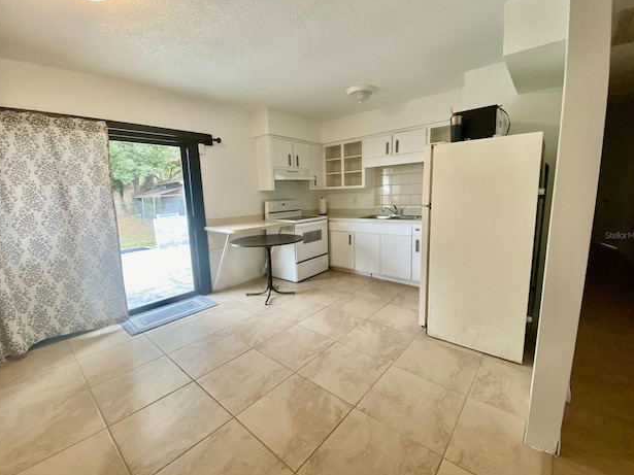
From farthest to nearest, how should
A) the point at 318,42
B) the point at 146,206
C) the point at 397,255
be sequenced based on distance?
1. the point at 397,255
2. the point at 146,206
3. the point at 318,42

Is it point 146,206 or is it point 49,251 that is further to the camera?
point 146,206

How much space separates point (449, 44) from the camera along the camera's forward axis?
2096mm

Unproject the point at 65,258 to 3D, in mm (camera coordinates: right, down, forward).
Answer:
(-2168, 176, 2297)

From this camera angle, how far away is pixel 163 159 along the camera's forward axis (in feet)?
9.91

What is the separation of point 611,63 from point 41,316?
5.76m

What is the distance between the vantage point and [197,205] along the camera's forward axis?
127 inches

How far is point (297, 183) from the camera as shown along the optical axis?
4426 millimetres

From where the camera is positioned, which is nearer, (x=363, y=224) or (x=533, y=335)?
(x=533, y=335)

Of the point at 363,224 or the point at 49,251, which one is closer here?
the point at 49,251

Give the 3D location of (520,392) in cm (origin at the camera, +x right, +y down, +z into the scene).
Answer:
(125, 95, 168)

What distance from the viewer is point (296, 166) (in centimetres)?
399

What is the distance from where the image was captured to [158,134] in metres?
2.85

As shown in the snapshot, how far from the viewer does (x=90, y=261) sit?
7.95 feet

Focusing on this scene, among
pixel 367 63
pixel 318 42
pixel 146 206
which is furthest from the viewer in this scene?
pixel 146 206

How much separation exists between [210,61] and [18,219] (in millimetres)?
1970

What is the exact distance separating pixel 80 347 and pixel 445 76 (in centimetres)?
419

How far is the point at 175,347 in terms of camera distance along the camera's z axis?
2237mm

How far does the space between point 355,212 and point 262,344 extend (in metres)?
2.75

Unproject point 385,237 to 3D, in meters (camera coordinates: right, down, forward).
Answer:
(0.90, 0.00, 3.59)

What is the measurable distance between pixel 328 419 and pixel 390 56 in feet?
8.86

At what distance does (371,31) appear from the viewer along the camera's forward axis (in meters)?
1.90

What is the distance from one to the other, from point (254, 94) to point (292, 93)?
0.43 meters
